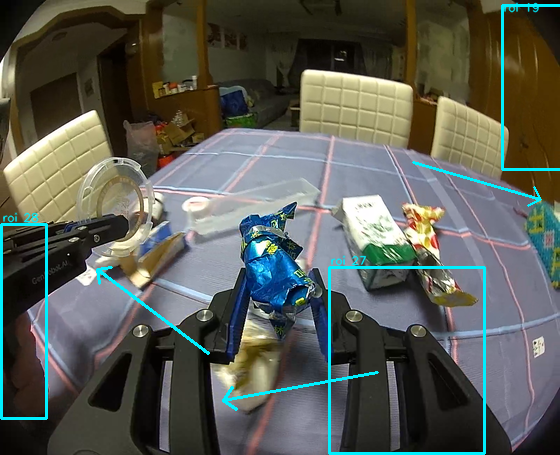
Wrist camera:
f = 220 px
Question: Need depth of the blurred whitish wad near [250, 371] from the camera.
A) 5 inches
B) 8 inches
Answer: A

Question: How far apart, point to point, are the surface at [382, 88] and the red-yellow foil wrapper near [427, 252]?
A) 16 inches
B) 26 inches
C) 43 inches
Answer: B

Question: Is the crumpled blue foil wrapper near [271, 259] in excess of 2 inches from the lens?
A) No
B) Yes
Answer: B

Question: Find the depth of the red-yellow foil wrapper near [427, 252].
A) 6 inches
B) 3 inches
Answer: A

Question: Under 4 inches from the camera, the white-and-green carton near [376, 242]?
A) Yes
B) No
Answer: B

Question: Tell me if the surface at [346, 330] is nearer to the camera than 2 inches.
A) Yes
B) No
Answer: B

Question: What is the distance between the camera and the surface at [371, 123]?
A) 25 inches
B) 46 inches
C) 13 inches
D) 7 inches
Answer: A

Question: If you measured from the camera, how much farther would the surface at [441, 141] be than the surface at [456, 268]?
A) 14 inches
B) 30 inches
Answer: A

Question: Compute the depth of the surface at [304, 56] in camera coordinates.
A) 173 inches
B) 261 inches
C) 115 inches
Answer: A

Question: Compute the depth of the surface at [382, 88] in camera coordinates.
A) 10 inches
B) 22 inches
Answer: B

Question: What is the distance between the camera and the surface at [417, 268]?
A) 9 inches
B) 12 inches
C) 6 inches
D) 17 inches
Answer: C

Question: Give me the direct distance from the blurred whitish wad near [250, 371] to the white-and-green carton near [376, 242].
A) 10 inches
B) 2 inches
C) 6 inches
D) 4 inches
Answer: C

